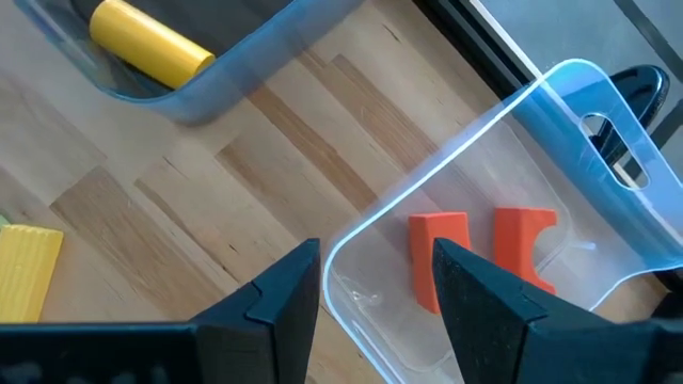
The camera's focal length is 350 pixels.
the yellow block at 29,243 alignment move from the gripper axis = Left 19 cm, down 4 cm.
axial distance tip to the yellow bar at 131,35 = 12 cm.
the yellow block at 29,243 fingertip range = 21 cm.
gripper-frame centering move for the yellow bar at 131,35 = Left 14 cm, up 7 cm.
